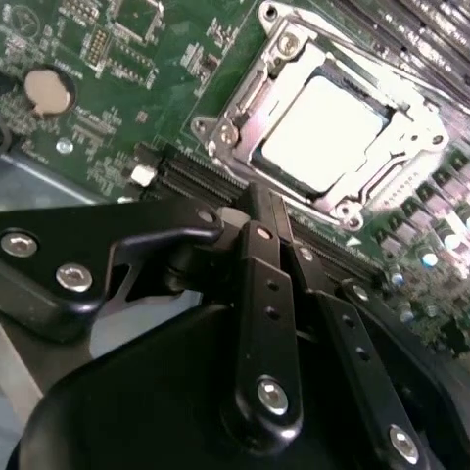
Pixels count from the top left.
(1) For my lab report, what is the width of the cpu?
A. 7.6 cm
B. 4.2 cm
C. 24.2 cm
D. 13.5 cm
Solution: B
